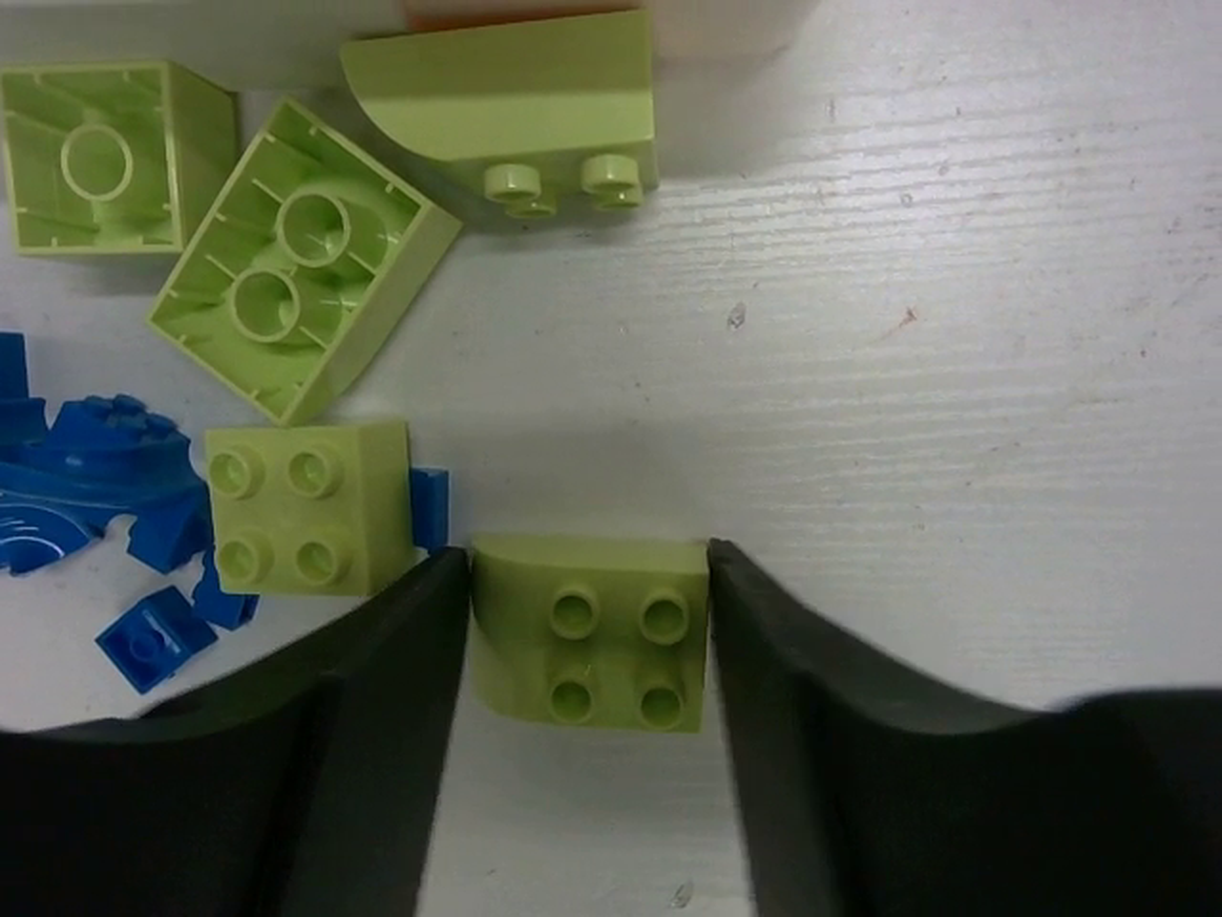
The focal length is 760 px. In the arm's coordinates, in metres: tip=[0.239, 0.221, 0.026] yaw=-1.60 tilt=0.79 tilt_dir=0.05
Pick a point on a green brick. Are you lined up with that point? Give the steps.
Green brick: at (592, 625)
Spot straight below the gripper: (588, 561)
Gap right in the image ≈ 0.003 m
Gap up in the image ≈ -0.008 m
Image right, in the arm's axes = (cos(yaw), sin(yaw)) = (cos(-1.60), sin(-1.60)) = (-0.029, -1.000)
Image up, in the arm's axes = (-sin(yaw), cos(yaw)) = (1.000, -0.029)
Move = gap right × image right + gap up × image up = 0.003 × (-0.029, -1.000) + (-0.008) × (1.000, -0.029) = (-0.008, -0.003) m
Goal = tip + move = (0.239, 0.221) + (-0.008, -0.003) = (0.231, 0.218) m
Distance to move = √((-0.008)² + (-0.003)²) = 0.009 m
Lined up (within 0.02 m)? 0.009 < 0.02, so yes
